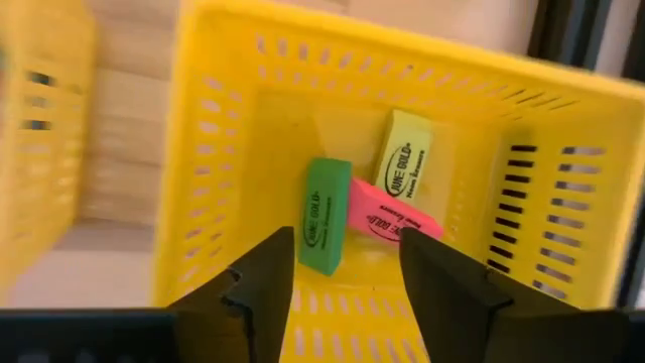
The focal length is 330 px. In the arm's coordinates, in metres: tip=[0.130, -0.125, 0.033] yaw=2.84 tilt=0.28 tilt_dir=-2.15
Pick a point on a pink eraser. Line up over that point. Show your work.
Pink eraser: at (385, 221)
Where the gripper would land: (341, 223)
Error right in the picture ≈ 0.020 m
Error up in the picture ≈ 0.000 m
Picture right, in the arm's axes = (cos(yaw), sin(yaw)) = (cos(2.84), sin(2.84)) = (-0.955, 0.297)
Picture up, in the arm's axes = (-sin(yaw), cos(yaw)) = (-0.297, -0.955)
Move = error right * picture right + error up * picture up = 0.020 * (-0.955, 0.297) + 0.000 * (-0.297, -0.955) = (-0.019, 0.006) m
New position = tip + move = (0.130, -0.125) + (-0.019, 0.006) = (0.111, -0.119) m
Distance to move = sqrt((-0.019)^2 + 0.006^2) = 0.01992 m
Lined up before moving (within 0.02 m)? 0.01992 < 0.02, so yes
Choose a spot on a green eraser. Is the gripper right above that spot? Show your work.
Green eraser: at (323, 214)
Where the gripper would land: (341, 223)
Error right in the picture ≈ -0.007 m
Error up in the picture ≈ 0.003 m
Picture right, in the arm's axes = (cos(yaw), sin(yaw)) = (cos(2.84), sin(2.84)) = (-0.955, 0.297)
Picture up, in the arm's axes = (-sin(yaw), cos(yaw)) = (-0.297, -0.955)
Move = error right * picture right + error up * picture up = -0.007 * (-0.955, 0.297) + 0.003 * (-0.297, -0.955) = (0.006, -0.005) m
New position = tip + move = (0.130, -0.125) + (0.006, -0.005) = (0.136, -0.130) m
Distance to move = sqrt(0.006^2 + (-0.005)^2) = 0.008 m
Lined up (within 0.02 m)? 0.008 < 0.02, so yes
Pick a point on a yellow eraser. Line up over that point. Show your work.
Yellow eraser: at (402, 159)
Where the gripper would land: (341, 223)
Error right in the picture ≈ 0.030 m
Error up in the picture ≈ 0.026 m
Picture right, in the arm's axes = (cos(yaw), sin(yaw)) = (cos(2.84), sin(2.84)) = (-0.955, 0.297)
Picture up, in the arm's axes = (-sin(yaw), cos(yaw)) = (-0.297, -0.955)
Move = error right * picture right + error up * picture up = 0.030 * (-0.955, 0.297) + 0.026 * (-0.297, -0.955) = (-0.036, -0.016) m
New position = tip + move = (0.130, -0.125) + (-0.036, -0.016) = (0.094, -0.141) m
Distance to move = sqrt((-0.036)^2 + (-0.016)^2) = 0.039 m
Lined up before moving (within 0.02 m)? 0.039 >= 0.02, so no
